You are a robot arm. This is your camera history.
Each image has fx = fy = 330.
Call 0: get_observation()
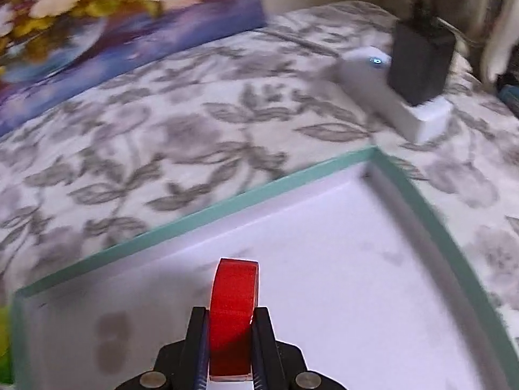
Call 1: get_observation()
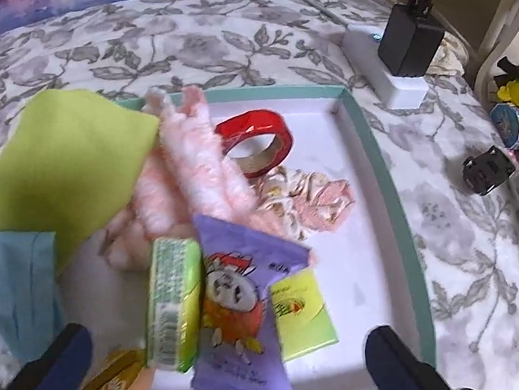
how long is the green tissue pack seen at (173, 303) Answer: 2.5 in.
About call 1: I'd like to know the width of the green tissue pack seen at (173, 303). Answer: 1.0 in.
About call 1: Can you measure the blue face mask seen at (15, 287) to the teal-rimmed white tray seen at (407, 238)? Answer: 9.4 in.
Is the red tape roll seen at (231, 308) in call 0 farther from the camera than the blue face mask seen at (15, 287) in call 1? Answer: No.
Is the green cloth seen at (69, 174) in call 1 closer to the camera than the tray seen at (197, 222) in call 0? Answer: Yes.
